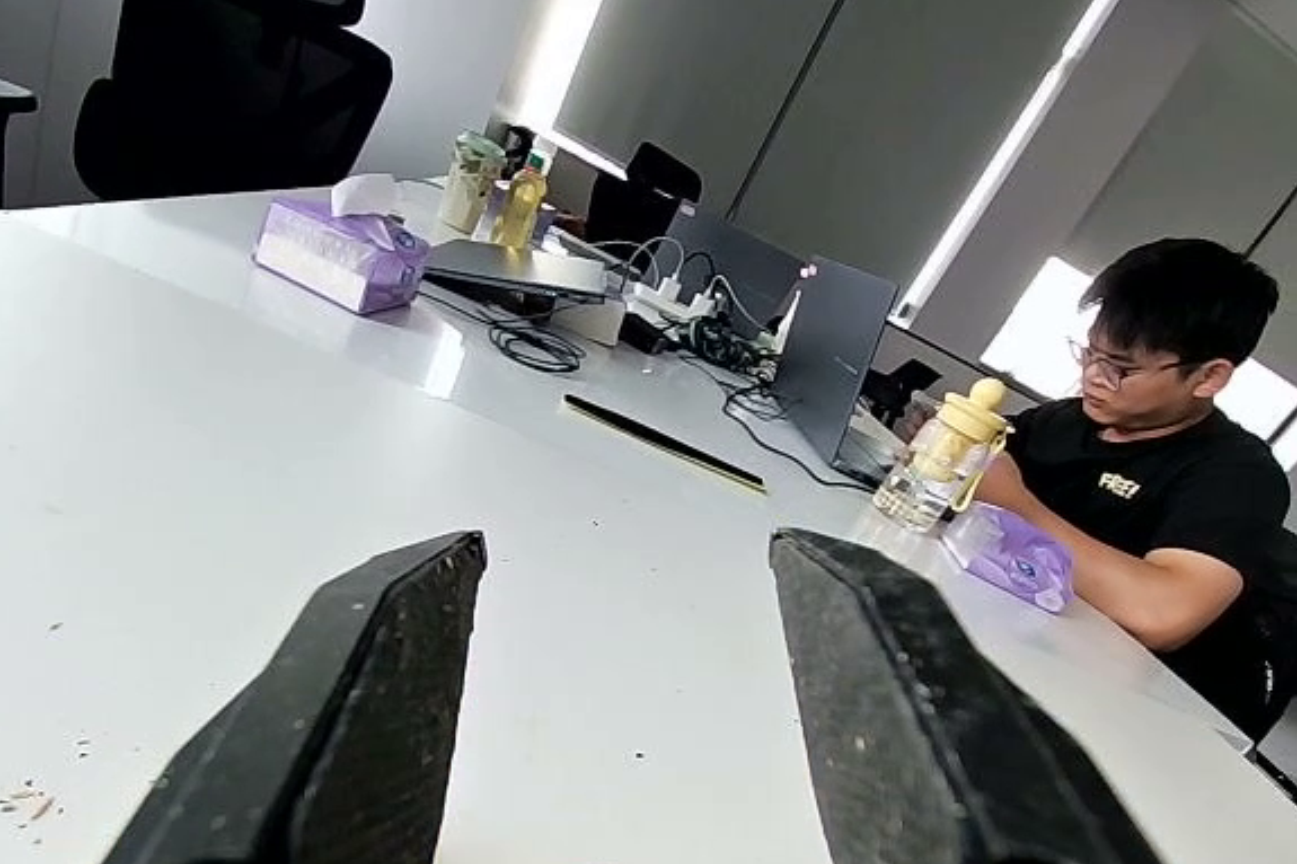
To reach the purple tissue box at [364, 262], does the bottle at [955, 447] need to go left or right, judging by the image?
Left
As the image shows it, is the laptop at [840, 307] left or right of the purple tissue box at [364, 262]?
Right
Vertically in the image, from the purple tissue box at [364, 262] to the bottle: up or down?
Down
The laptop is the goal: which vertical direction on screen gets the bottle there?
Up
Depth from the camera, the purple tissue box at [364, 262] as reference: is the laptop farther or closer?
Farther
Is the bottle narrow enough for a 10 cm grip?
Yes
